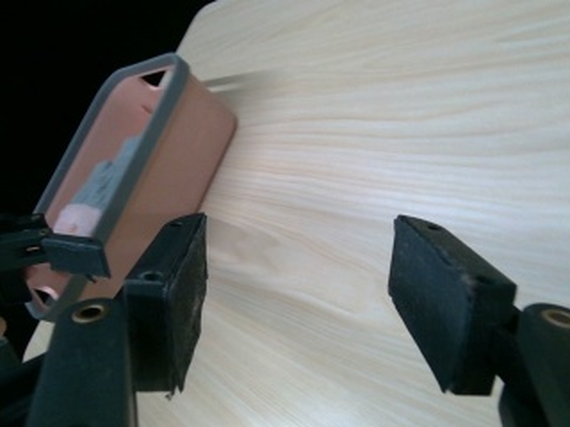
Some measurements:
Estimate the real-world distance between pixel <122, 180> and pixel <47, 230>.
Approximately 9.2 cm.

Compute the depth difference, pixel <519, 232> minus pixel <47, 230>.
Approximately -3.2 cm.

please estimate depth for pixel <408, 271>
Approximately 9.6 cm.

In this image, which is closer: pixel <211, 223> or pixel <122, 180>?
Pixel <122, 180>.

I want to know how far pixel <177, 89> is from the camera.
Approximately 33.8 cm.

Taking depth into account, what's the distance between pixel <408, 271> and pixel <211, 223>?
Approximately 28.8 cm.

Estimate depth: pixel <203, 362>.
Approximately 29.9 cm.

